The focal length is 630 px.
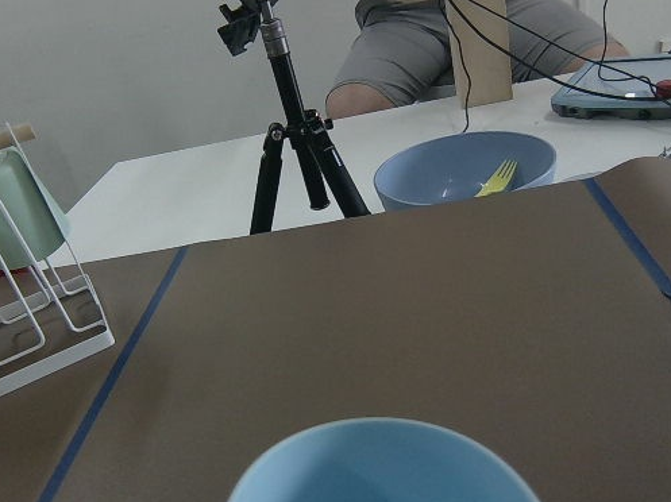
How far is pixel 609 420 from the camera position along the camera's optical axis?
336mm

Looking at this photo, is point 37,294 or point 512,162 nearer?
point 37,294

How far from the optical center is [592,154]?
859 millimetres

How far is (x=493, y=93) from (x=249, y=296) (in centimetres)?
76.8

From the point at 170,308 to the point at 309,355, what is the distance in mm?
162

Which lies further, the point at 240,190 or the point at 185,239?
the point at 240,190

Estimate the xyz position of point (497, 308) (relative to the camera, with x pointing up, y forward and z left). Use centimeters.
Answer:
(-4.1, 44.4, -11.5)

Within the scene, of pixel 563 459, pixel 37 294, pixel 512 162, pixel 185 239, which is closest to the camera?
pixel 563 459

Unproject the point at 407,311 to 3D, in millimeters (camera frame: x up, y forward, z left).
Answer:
(-45, 464, -53)

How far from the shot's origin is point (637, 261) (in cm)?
45.6

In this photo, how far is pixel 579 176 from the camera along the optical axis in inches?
31.25

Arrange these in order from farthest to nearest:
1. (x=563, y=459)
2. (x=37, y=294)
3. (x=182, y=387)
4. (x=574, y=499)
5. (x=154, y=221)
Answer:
(x=154, y=221), (x=37, y=294), (x=182, y=387), (x=563, y=459), (x=574, y=499)

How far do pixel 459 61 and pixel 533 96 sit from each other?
5.73 inches

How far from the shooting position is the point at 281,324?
0.483m

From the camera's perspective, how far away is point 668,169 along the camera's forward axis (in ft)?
1.836

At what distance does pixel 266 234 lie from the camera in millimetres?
630

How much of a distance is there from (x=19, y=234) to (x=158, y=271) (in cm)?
14.7

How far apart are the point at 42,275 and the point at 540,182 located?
461 millimetres

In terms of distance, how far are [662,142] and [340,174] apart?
47.9cm

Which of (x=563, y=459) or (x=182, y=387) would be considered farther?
(x=182, y=387)

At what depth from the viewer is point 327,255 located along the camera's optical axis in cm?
56.5

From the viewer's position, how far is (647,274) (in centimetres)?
44.1

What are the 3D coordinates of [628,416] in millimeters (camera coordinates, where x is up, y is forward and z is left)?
(-89, 336, -158)
